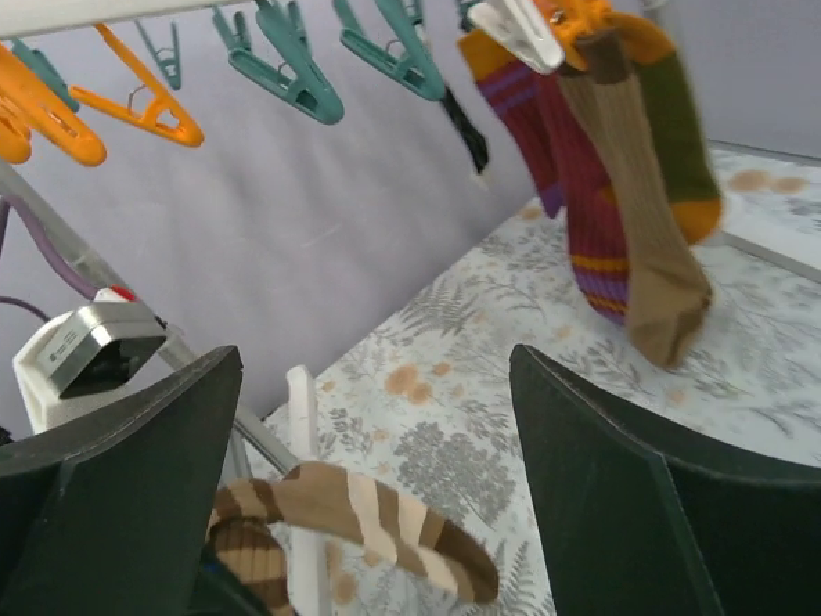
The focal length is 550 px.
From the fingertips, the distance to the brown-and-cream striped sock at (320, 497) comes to 0.181 meters.
